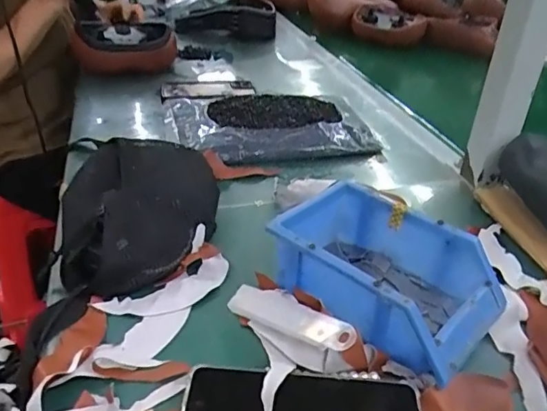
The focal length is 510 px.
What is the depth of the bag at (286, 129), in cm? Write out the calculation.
Edges: (178, 138), (369, 128)
True size: about 28.8 cm
Size in the image = sqrt((369 - 178)^2 + (138 - 128)^2) = 191 px
Depth = focal length * true size / size in the image = 510 * 28.8 / 191 = 76.9 cm
